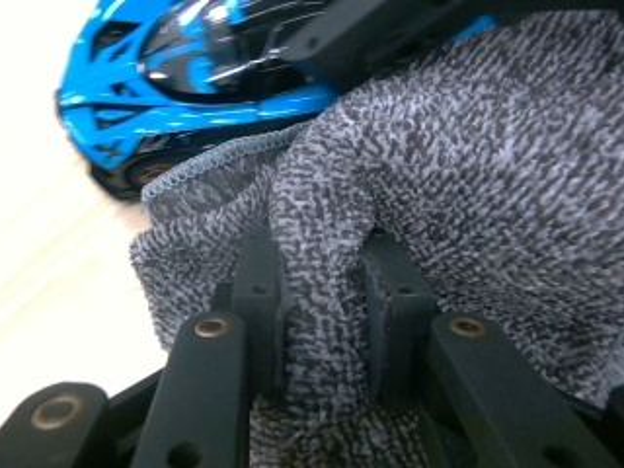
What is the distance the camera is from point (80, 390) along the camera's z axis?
2.24 inches

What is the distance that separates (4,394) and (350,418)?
0.11 metres

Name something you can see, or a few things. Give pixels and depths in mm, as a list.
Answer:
- car [182,86]: 118 mm
- grey knit cloth [494,195]: 74 mm

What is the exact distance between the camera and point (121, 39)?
0.13 m

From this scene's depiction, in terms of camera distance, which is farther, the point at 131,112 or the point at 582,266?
the point at 131,112

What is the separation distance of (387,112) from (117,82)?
87 millimetres

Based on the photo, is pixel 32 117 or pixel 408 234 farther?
pixel 32 117

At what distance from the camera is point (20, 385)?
0.392 feet

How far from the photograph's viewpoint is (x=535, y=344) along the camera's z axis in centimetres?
8.1

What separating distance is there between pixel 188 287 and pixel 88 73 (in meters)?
0.08

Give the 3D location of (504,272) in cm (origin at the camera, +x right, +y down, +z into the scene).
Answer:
(3.3, 0.7, 7.7)

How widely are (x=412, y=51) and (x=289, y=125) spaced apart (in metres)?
0.04

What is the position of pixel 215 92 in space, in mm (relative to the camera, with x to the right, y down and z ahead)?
(-27, -40, 117)

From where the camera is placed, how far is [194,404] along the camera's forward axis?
2.02 inches

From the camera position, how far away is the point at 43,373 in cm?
12.0

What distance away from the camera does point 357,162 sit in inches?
3.09

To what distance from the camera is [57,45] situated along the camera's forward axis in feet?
0.49

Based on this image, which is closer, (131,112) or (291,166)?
(291,166)
